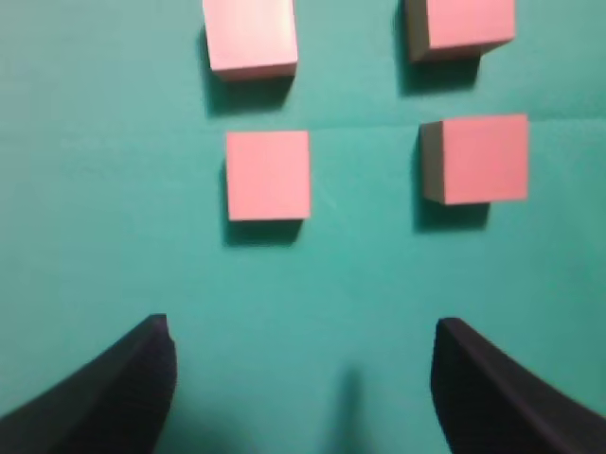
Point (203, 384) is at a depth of 20.8 cm.
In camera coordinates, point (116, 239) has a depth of 20.0 cm.
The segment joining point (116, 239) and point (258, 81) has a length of 9.0 cm.
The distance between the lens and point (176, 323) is 20.3 cm.
